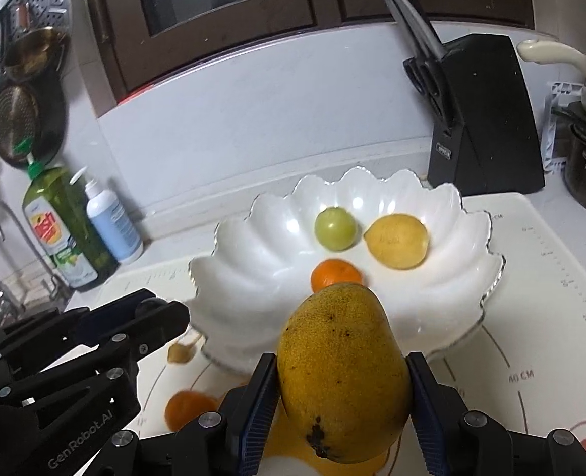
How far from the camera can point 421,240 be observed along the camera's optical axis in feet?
0.898

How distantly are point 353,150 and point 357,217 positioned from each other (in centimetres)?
15.4

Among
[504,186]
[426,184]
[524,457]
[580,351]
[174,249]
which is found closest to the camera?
[524,457]

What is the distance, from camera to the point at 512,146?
322 millimetres

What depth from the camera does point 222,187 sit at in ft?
1.658

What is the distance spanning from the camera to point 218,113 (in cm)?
43.7

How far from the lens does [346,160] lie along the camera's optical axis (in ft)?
1.549

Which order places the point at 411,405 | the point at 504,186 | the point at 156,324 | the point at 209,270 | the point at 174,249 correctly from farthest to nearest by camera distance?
1. the point at 174,249
2. the point at 504,186
3. the point at 209,270
4. the point at 156,324
5. the point at 411,405

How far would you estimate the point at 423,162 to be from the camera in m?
0.456

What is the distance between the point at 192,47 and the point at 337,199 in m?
0.360

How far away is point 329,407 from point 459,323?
0.154 meters

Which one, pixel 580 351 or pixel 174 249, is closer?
pixel 580 351

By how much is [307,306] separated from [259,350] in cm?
15.9

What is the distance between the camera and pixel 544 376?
17.0 centimetres

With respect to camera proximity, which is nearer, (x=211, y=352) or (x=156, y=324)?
(x=156, y=324)

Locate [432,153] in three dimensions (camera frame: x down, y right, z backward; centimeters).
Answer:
(-13.0, 19.9, -41.2)

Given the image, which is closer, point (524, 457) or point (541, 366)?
point (524, 457)

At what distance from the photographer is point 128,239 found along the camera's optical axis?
1.614ft

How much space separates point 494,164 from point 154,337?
0.413 meters

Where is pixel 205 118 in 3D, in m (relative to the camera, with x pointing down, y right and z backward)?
(-0.185, -0.138, -0.442)

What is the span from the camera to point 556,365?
17.1cm

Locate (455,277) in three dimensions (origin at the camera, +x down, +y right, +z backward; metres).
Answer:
(0.034, 0.148, -0.255)

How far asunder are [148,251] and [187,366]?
11.79 inches
